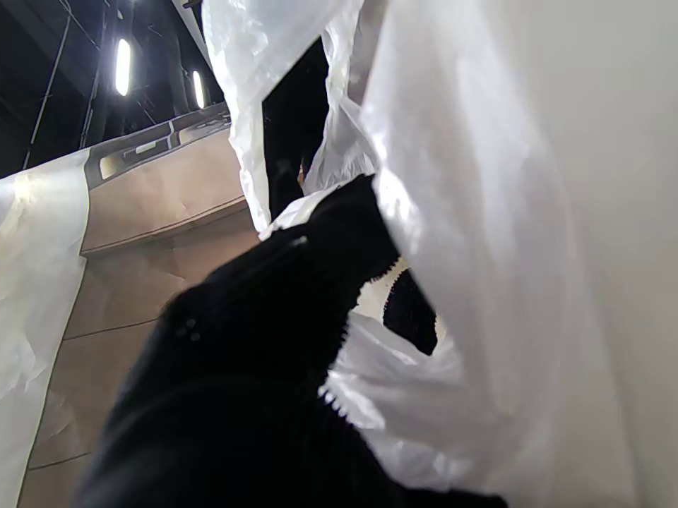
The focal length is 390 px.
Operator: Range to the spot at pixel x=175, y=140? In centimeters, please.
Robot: 106.2 centimeters
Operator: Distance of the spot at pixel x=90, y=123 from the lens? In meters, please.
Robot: 3.348 meters
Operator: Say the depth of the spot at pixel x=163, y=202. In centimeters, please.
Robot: 93.5 centimeters
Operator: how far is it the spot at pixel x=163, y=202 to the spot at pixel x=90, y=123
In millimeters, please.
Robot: 3090 millimeters
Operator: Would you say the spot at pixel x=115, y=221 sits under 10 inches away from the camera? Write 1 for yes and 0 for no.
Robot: 0
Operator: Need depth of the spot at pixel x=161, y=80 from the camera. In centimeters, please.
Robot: 432.5 centimeters
